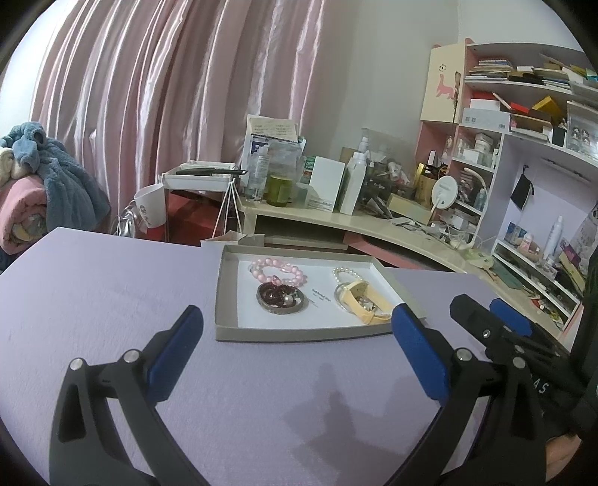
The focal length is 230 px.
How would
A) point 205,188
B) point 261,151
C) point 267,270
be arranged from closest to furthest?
1. point 267,270
2. point 205,188
3. point 261,151

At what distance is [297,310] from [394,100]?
1235 millimetres

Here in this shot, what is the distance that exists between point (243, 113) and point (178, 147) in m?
0.325

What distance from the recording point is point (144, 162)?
78.6 centimetres

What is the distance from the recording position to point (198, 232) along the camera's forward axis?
0.659m

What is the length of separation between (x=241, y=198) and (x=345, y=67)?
0.855 metres

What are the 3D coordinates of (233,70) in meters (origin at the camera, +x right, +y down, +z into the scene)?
(-0.282, -0.764, 0.763)

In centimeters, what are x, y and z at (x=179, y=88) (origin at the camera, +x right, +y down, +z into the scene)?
(-51.3, -67.5, 72.7)

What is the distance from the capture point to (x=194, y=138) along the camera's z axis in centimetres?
85.5

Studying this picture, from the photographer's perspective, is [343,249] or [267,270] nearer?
[267,270]

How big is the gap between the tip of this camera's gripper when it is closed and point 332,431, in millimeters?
143

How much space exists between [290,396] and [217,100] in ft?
3.313

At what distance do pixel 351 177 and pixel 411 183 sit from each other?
513mm

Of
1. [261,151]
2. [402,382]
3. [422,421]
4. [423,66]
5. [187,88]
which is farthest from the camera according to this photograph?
[423,66]

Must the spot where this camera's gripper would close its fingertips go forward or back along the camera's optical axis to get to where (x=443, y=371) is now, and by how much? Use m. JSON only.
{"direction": "back", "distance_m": 0.071}

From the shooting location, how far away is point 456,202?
2.937ft

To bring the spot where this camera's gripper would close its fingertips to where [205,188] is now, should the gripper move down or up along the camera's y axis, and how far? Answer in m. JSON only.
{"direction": "up", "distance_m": 0.193}

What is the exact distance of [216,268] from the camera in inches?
14.13

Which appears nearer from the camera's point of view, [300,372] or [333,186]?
[300,372]

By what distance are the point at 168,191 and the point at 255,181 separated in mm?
279

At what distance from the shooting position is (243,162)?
0.758 meters

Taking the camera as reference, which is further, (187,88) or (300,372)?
(187,88)

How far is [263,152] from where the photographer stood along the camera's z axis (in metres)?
0.675

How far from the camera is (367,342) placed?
0.274 m

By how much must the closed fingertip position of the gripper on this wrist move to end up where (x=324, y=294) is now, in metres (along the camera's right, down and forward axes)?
(0.041, 0.044, 0.226)

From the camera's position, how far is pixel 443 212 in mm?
965

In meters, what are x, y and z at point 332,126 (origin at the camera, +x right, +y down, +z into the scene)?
(0.170, -0.581, 1.012)
